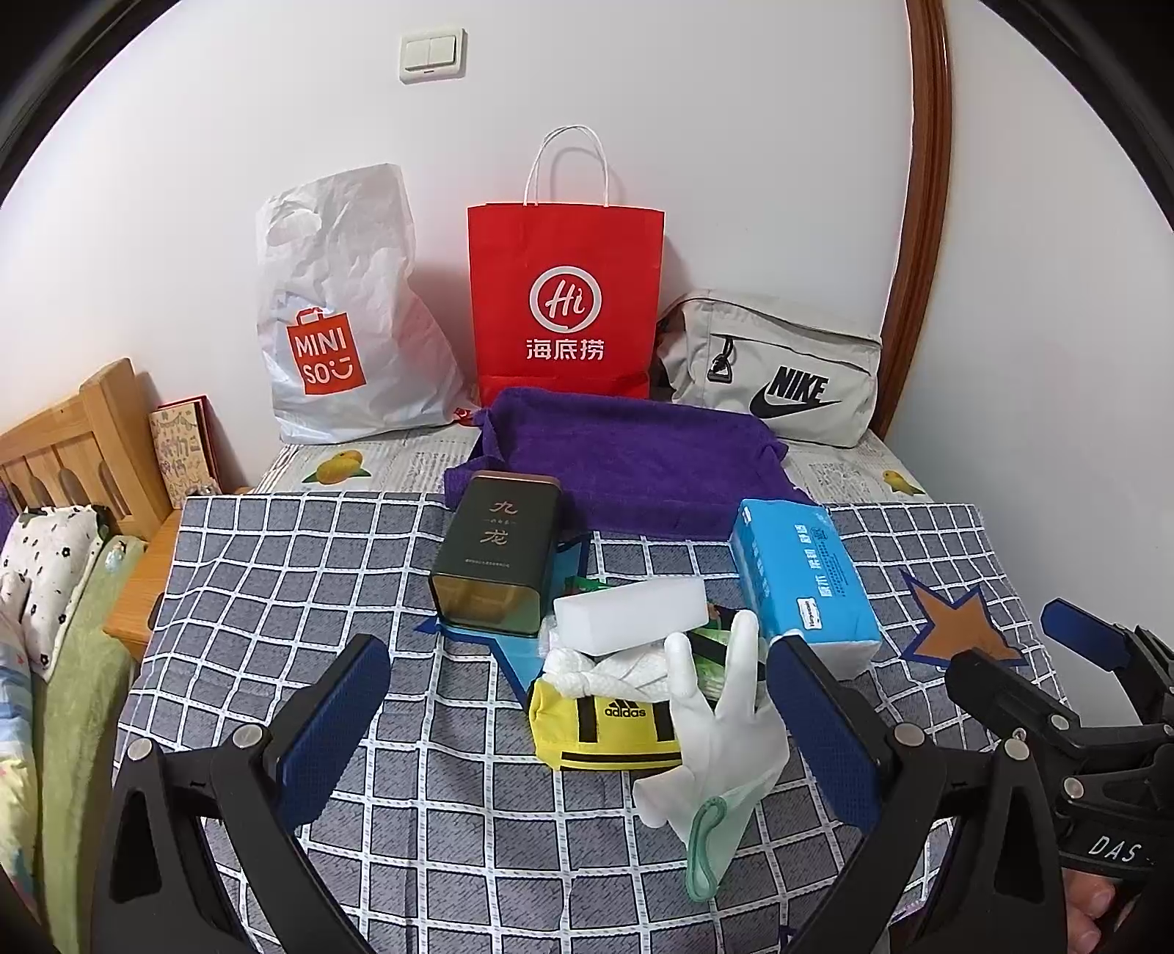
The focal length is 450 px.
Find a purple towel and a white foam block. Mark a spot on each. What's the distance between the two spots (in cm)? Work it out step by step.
Purple towel: at (650, 468), depth ≈ 49.5 cm
White foam block: at (621, 617), depth ≈ 24.7 cm
Gap in the image plane ≈ 11.9 cm
Depth gap = 49.5 - 24.7 = 24.8 cm
Straight-line distance = sqrt(gap in the image plane^2 + depth gap^2) = sqrt(11.9^2 + 24.8^2) = 27.5 cm
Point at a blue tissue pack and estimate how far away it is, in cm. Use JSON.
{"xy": [800, 581], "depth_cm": 30.3}
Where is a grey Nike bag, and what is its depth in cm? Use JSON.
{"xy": [760, 356], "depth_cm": 53.4}
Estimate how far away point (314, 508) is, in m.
0.393
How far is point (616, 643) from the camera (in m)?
0.243
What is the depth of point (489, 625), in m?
0.328
